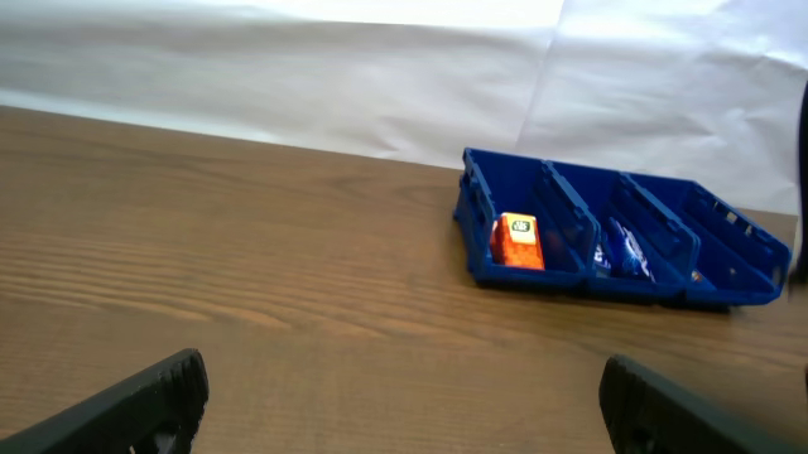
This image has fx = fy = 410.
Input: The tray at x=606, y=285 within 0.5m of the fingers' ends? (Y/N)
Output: Y
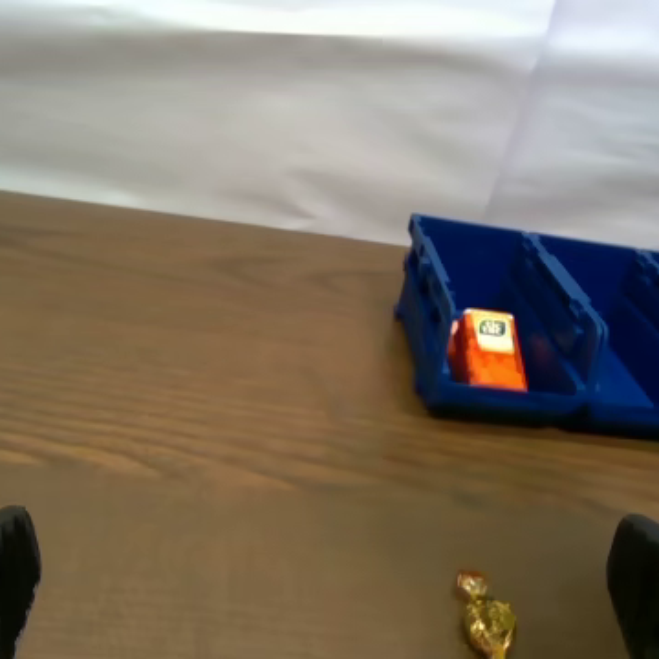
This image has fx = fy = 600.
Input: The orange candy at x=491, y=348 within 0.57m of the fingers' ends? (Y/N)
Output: Y
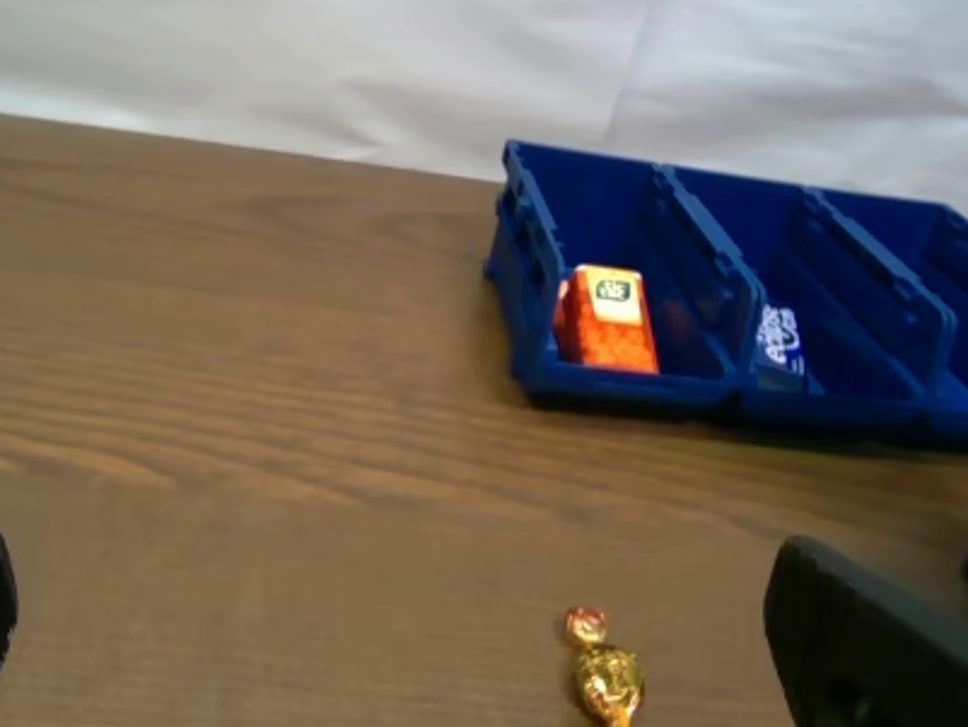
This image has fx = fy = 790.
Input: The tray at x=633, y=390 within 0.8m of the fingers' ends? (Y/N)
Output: Y
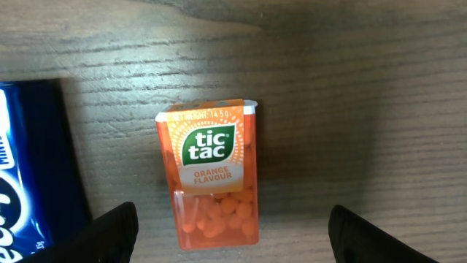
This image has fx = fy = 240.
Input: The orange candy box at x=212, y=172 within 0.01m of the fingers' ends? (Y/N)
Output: N
